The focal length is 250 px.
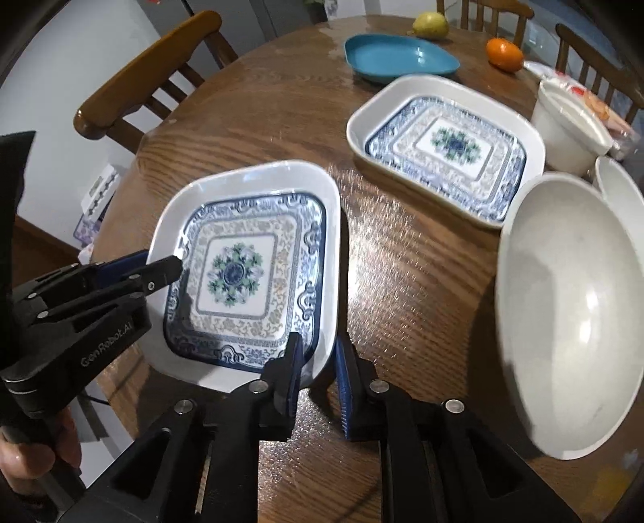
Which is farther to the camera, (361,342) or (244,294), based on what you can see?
(244,294)

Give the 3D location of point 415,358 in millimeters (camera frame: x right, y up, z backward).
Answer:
(52, -45, -123)

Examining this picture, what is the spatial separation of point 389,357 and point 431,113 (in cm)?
20.4

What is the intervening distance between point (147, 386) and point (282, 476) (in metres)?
0.125

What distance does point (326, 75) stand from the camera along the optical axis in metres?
0.226

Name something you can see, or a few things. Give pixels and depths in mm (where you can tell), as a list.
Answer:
- white cup (568, 128)
- round wooden table (402, 281): 138 mm
- large white bowl (568, 309)
- blue dish (398, 56)
- yellow fruit (430, 24)

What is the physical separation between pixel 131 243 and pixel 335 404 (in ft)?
0.798

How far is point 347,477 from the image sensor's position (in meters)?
0.107

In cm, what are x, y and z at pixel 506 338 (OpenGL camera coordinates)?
(6.5, -2.2, -6.6)

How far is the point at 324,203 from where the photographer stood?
0.158 m

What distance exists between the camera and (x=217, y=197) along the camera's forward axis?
7.08 inches

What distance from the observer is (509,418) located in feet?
0.318

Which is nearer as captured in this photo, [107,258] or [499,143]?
[499,143]

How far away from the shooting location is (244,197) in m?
0.176

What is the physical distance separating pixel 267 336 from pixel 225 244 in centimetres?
7.3

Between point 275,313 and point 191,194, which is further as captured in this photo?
point 191,194

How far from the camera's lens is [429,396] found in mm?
115

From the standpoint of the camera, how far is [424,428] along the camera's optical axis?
0.065 m
